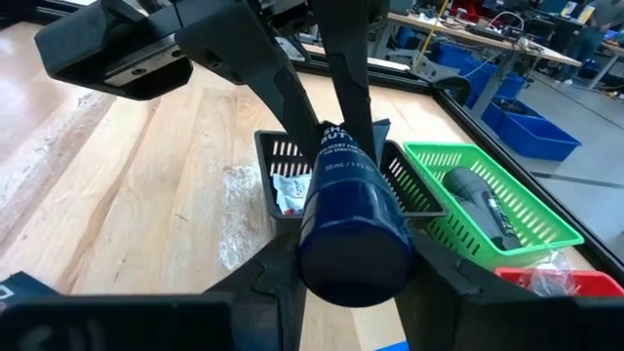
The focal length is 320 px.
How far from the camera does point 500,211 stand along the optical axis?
0.33 m

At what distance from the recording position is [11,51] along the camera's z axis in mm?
404

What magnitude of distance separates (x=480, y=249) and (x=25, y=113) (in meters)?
0.45

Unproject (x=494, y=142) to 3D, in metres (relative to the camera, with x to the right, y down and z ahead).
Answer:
(0.296, -0.053, 0.511)

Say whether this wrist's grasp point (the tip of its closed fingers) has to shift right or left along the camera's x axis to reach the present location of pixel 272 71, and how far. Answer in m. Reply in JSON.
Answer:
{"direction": "left", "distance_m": 0.026}

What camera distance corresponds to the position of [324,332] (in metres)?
0.22

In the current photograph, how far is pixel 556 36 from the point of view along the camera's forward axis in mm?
3240

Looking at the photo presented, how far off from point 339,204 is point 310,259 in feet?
0.05

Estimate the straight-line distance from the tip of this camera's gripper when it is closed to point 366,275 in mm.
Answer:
34

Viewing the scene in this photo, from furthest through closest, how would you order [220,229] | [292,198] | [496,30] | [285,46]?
[496,30]
[285,46]
[292,198]
[220,229]

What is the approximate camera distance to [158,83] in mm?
161

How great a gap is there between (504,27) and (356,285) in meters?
2.89

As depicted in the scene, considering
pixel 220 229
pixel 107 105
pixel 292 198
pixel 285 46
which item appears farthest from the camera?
pixel 285 46

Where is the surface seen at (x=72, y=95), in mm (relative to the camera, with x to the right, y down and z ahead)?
(-280, -94, 363)

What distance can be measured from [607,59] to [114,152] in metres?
5.89

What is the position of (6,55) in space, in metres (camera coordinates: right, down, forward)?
(-0.388, -0.152, 0.395)

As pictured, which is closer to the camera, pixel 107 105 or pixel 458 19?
pixel 107 105

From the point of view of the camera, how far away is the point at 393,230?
0.07 m

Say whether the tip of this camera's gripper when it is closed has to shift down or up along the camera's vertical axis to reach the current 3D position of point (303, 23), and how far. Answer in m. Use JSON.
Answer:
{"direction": "up", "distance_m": 0.081}

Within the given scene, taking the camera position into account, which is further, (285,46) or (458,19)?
(458,19)

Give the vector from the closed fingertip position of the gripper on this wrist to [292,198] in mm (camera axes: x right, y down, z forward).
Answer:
(-30, 3, 184)

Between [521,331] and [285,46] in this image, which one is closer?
[521,331]

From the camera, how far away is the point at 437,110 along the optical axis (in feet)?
2.02

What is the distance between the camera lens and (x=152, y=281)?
0.22 m

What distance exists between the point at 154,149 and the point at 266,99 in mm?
252

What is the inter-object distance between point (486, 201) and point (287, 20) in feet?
0.94

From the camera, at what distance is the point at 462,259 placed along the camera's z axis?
2.80 inches
